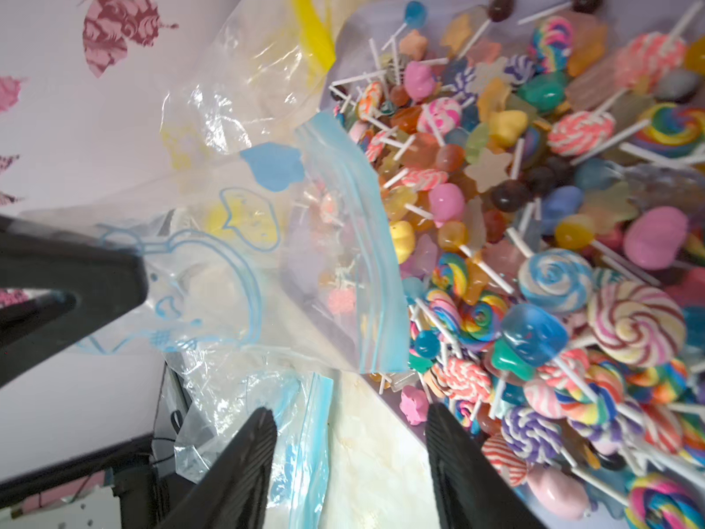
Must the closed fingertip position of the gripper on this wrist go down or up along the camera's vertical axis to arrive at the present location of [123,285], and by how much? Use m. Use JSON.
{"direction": "up", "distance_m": 0.042}

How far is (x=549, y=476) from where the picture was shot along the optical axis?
148 millimetres

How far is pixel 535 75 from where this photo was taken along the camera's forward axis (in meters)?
0.169

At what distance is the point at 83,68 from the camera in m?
0.422

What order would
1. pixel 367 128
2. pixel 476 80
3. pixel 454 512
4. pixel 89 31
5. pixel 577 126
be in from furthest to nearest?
pixel 89 31, pixel 367 128, pixel 476 80, pixel 577 126, pixel 454 512

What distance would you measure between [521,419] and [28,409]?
0.823 meters

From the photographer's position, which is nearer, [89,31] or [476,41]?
[476,41]

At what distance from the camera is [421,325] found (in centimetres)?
17.2

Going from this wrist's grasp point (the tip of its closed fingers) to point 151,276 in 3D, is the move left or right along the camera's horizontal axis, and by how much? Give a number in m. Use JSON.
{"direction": "left", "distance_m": 0.067}

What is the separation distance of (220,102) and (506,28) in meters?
0.291

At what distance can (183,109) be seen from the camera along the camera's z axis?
320 millimetres

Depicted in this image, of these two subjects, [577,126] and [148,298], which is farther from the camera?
[577,126]

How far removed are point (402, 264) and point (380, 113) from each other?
0.412 feet

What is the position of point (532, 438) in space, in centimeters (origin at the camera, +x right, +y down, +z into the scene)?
(9.0, 8.1, 15.1)

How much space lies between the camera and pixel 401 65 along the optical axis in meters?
0.225

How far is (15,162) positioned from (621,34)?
67.8cm

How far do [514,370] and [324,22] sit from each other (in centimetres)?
30.1

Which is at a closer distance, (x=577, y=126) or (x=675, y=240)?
(x=675, y=240)

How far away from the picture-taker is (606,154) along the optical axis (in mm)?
138

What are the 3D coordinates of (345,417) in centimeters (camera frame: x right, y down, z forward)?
(-0.6, 13.0, 27.5)

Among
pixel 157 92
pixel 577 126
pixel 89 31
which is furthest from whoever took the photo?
pixel 157 92

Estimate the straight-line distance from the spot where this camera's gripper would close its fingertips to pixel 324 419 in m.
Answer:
0.217

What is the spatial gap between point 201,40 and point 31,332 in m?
0.578

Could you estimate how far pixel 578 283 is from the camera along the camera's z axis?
0.123 metres

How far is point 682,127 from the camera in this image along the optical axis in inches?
4.82

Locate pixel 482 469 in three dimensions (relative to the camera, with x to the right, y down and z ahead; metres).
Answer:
(0.029, 0.043, 0.068)

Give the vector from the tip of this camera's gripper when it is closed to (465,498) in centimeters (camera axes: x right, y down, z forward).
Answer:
(2.5, 0.1, -2.8)
